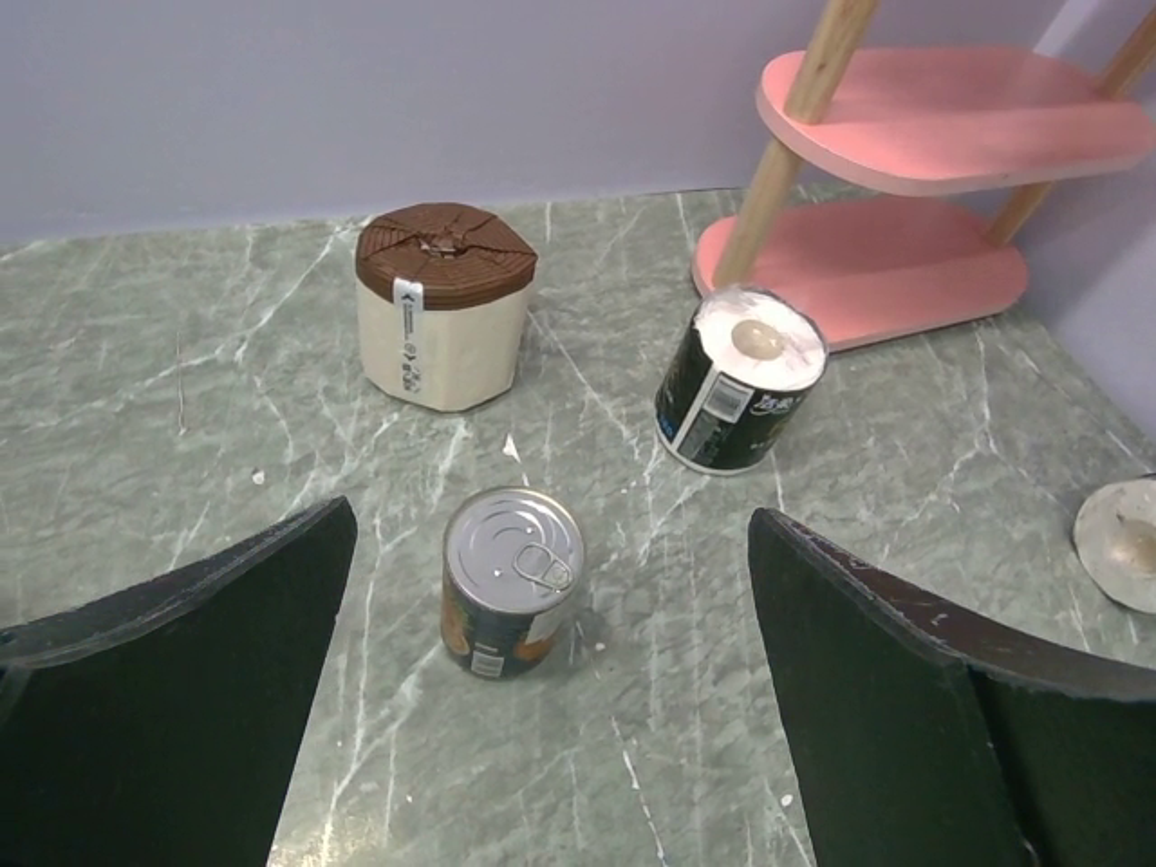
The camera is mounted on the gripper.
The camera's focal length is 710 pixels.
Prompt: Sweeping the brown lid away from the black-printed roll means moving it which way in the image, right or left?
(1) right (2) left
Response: (2)

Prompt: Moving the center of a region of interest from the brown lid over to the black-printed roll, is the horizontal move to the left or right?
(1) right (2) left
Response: (1)

